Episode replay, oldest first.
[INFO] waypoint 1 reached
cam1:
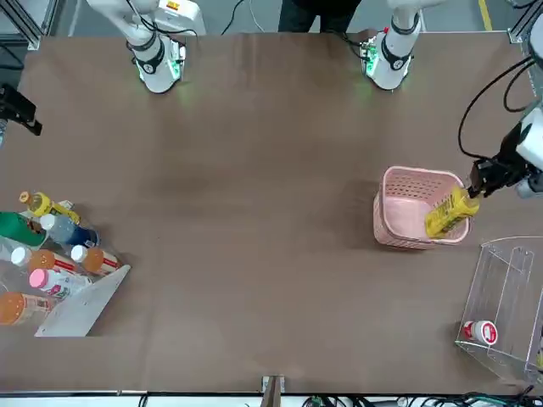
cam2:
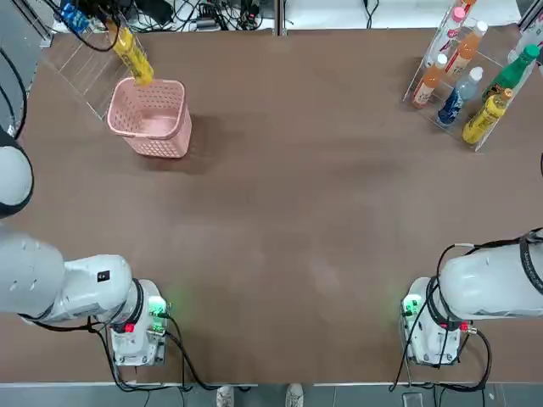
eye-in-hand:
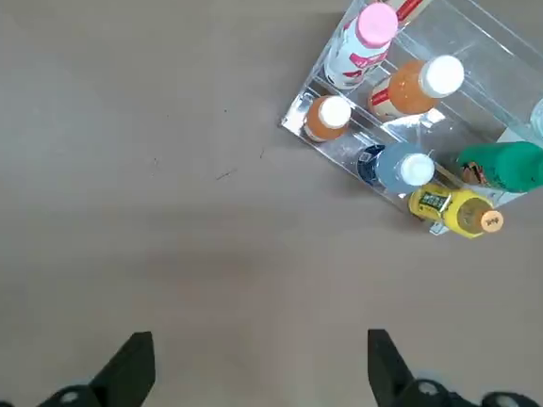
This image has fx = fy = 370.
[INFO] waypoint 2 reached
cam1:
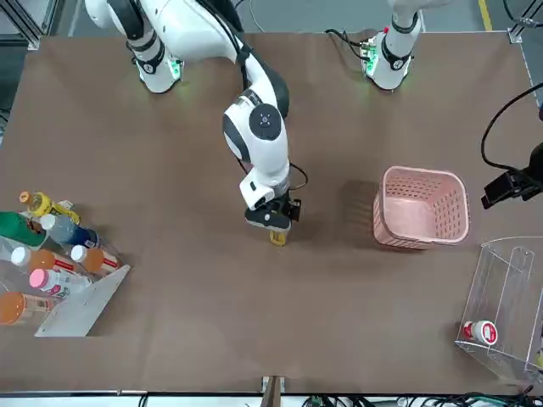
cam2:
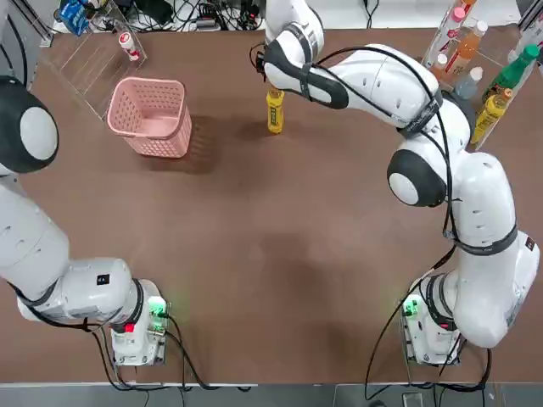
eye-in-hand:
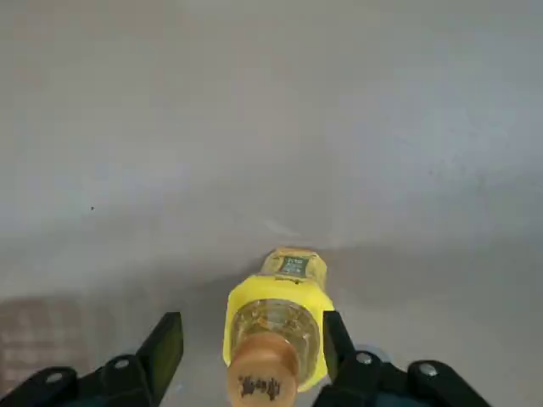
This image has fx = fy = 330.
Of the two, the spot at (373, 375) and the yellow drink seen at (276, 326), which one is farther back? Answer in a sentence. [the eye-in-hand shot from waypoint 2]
The more distant is the yellow drink seen at (276, 326).

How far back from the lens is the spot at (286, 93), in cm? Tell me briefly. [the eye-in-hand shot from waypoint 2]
34.7 cm from the camera.

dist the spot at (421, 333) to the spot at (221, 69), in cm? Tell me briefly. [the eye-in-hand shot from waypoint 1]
62.0 cm or so.

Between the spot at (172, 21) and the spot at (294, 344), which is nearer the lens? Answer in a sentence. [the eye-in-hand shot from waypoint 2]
That's the spot at (294, 344).

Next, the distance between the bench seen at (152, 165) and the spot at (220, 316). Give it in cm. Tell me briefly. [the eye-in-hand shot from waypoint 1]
Roughly 31.3 cm.

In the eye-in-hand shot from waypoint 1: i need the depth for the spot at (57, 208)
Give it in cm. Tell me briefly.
Estimated at 68.6 cm.

